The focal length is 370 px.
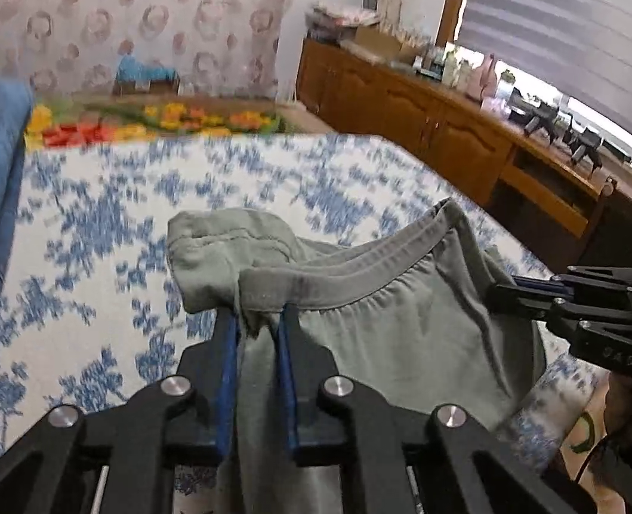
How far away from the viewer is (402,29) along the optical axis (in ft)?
5.984

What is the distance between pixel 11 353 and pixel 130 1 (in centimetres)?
201.0

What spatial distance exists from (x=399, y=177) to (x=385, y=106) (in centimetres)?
140.0

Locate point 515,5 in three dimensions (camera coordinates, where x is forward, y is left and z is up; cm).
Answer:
(135.1, -110.1, 122.3)

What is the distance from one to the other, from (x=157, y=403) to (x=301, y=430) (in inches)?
1.21

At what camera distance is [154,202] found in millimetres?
300

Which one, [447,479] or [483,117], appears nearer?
[447,479]

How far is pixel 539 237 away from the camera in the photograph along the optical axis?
1.421 metres

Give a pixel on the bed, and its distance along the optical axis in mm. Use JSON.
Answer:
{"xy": [119, 207], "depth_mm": 282}

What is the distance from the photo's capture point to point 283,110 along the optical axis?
4.808 ft

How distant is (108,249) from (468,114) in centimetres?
146.7

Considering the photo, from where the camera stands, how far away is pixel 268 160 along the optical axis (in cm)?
41.6

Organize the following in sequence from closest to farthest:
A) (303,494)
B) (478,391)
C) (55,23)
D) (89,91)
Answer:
(303,494), (478,391), (55,23), (89,91)

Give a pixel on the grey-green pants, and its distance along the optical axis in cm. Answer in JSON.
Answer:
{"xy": [411, 320], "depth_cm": 18.3}

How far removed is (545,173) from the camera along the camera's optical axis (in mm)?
1201

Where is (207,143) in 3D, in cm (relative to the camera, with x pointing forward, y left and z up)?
(41.5, 12.9, 13.7)

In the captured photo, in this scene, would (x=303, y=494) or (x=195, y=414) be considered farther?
(x=303, y=494)

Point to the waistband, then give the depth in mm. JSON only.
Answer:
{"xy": [357, 279], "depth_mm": 174}

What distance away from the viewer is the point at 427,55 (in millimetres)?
1724

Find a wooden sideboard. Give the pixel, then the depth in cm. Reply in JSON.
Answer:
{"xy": [459, 135], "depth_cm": 139.7}

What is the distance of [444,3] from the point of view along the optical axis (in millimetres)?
1627
